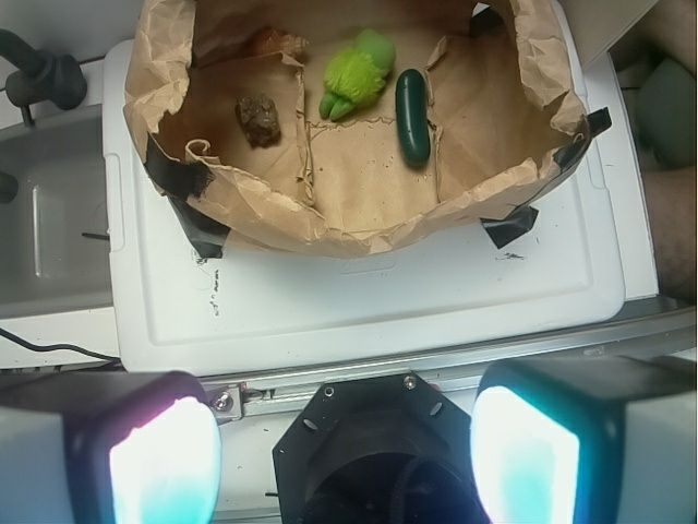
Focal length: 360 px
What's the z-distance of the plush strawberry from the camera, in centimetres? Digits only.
not in view

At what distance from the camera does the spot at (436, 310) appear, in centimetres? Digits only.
28.0

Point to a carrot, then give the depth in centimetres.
not in view

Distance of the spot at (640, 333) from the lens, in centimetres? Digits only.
27.3

